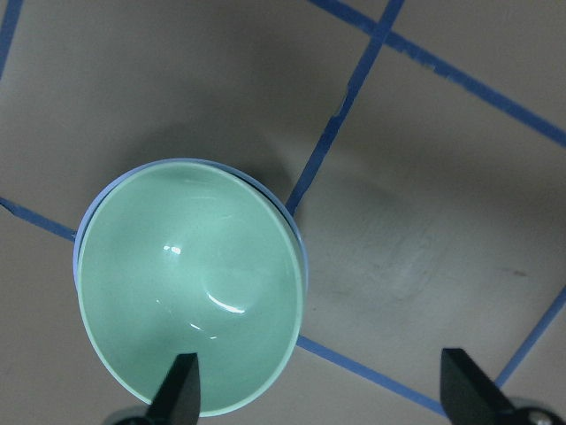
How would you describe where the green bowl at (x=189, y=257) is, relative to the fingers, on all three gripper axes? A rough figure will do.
Left by 9 cm / up by 0 cm / forward by 17 cm

